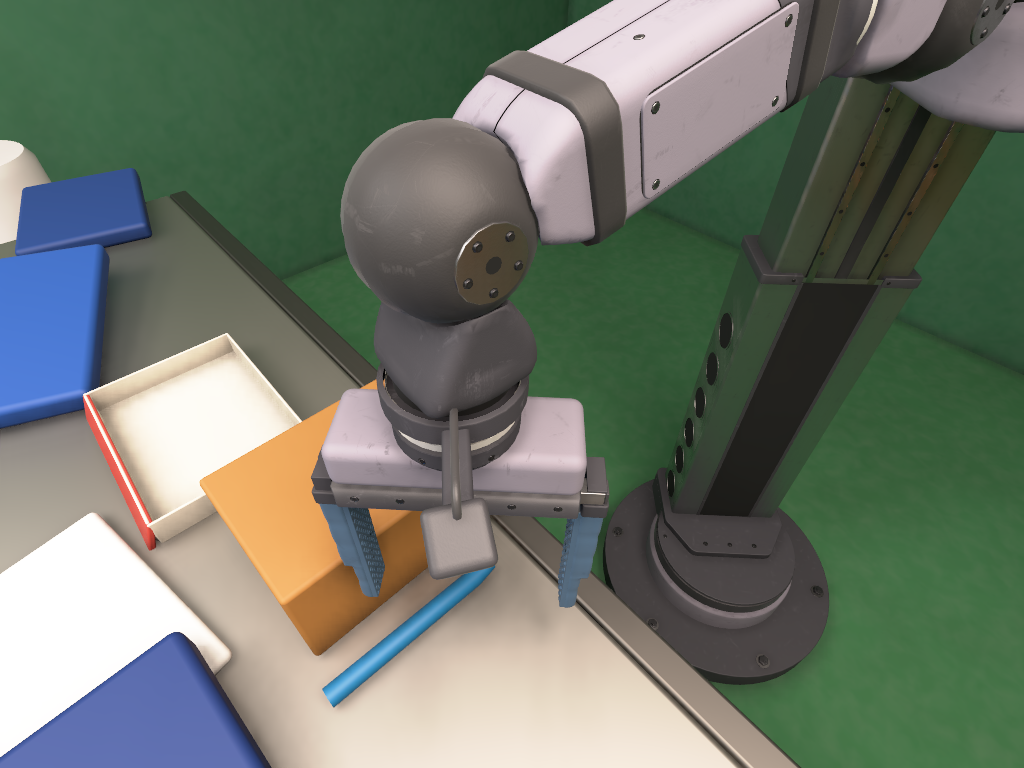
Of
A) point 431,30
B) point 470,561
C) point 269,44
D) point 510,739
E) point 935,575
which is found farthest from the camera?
point 431,30

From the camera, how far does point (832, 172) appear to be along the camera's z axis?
658mm

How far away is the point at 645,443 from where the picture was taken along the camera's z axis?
4.975 feet

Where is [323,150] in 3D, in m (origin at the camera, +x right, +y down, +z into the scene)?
(-0.662, -0.821, 1.922)

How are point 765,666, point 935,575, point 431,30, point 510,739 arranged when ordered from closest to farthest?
point 510,739 < point 765,666 < point 935,575 < point 431,30

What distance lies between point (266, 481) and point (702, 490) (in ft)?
2.979

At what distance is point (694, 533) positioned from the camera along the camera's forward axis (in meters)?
1.144

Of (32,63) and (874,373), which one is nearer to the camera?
(32,63)

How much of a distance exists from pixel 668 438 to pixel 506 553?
1.123 m

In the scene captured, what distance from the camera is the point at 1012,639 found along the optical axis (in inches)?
45.08

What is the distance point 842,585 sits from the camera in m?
1.227

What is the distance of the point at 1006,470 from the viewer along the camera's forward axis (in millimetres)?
1457

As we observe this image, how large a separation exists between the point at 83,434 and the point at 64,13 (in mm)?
1340

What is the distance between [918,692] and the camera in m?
1.072

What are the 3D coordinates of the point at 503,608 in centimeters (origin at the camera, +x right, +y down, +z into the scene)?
(-0.7, 19.0, 46.2)

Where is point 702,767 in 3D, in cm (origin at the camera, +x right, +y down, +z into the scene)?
(13.3, 26.8, 38.3)

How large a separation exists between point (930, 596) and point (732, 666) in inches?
20.69

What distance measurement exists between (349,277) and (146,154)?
71.8cm

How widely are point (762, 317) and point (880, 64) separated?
0.581m

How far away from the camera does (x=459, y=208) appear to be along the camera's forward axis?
0.168m

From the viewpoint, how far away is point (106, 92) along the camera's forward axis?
1447 millimetres

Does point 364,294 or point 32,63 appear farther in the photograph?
point 364,294

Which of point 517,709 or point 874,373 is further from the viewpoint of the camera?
point 874,373
